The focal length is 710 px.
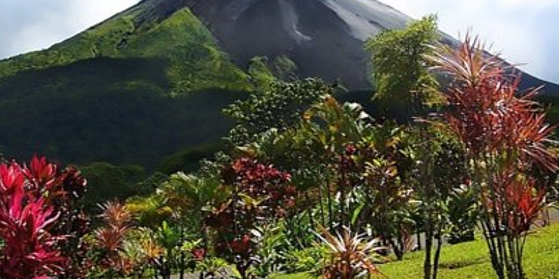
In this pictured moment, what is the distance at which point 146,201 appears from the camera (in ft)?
62.3

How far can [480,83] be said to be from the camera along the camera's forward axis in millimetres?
8268

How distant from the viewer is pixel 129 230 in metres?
19.1

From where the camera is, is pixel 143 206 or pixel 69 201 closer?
pixel 69 201

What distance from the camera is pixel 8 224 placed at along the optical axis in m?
5.44

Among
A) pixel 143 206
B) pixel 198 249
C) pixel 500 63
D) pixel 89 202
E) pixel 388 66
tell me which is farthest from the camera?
pixel 89 202

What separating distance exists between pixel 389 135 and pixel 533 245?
14.2ft

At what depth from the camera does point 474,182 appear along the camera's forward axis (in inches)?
338

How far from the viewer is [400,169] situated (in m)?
19.2

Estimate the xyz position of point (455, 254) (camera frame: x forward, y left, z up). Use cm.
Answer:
(1978, -478, -314)

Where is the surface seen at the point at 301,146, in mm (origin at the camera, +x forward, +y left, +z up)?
(27594, -842, -261)

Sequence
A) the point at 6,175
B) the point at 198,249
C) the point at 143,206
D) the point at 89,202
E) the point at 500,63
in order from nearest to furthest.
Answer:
1. the point at 6,175
2. the point at 500,63
3. the point at 143,206
4. the point at 198,249
5. the point at 89,202

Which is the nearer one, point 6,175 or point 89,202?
point 6,175

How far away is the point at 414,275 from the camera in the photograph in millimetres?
16664

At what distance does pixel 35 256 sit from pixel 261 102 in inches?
2187

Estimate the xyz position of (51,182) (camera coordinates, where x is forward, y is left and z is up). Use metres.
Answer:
(6.91, 2.26, -0.42)

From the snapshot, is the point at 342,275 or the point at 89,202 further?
the point at 89,202

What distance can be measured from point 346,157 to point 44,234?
13.7 meters

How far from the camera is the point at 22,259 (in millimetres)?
5360

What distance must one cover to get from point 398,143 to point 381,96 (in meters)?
2.35

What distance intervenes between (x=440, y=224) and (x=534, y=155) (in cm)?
613

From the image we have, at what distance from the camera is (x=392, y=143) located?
17.4m

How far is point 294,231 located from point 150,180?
90.8 feet
